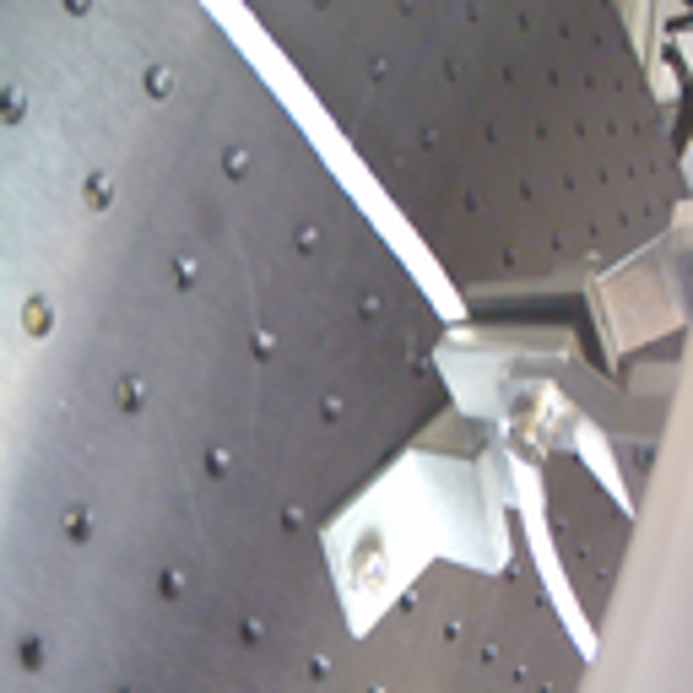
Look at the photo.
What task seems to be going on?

Possibly routing or clipping a cable

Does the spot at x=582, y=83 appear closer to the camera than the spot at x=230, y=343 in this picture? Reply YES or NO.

NO.

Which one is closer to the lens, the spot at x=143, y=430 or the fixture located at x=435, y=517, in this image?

spot at x=143, y=430

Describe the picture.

A blurry close-up shows a white cable-like strip running to a silver bracket assembly on a dark surface with a grid of holes.

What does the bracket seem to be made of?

Silvery metal

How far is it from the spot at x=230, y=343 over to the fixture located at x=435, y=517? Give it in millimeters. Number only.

75

